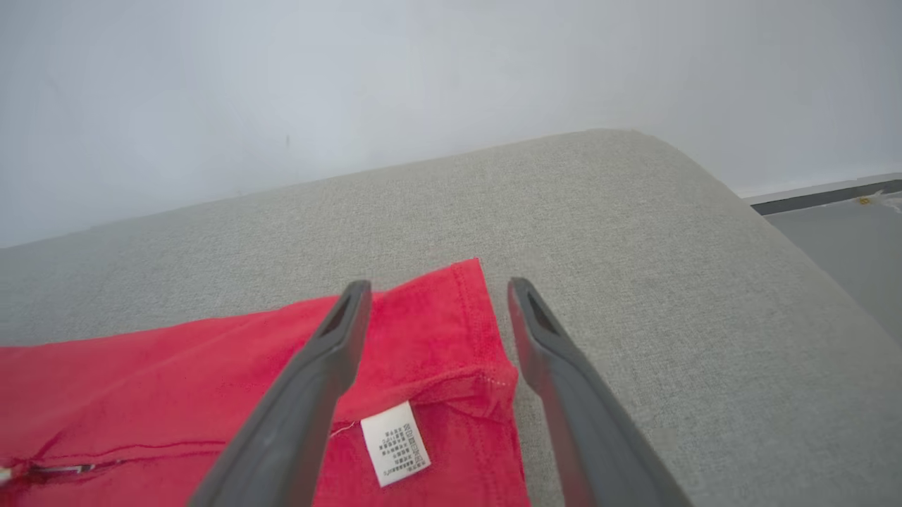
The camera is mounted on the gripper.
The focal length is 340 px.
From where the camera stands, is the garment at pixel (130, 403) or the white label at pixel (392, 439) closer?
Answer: I'd say the white label.
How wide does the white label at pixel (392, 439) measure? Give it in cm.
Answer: It measures about 2.7cm.
